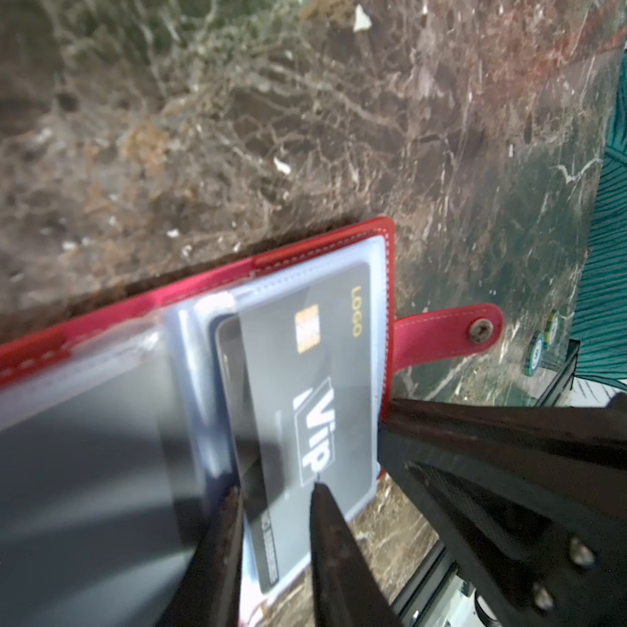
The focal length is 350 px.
the red cover at (430, 336) forward distance from tips along the approach axis ... 0.061 m
the black VIP card at (298, 399) distance from fingertips ... 0.027 m
up/down move to align with the red cover at (430, 336) (tool frame) ... up: 0.011 m
TCP lateral offset to the red cover at (430, 336) ... right: 0.067 m
